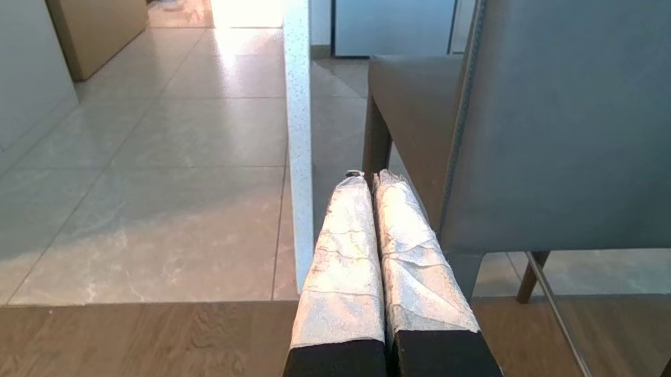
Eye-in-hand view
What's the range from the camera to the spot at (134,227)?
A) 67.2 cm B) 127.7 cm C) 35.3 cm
B

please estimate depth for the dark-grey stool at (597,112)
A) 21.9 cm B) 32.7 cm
B

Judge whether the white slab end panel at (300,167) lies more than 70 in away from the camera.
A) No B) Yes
A

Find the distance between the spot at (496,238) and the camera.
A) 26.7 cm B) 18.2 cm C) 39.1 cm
C

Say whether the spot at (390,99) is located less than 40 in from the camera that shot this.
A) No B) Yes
B

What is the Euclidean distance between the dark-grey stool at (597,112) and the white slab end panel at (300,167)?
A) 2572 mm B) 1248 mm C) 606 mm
C

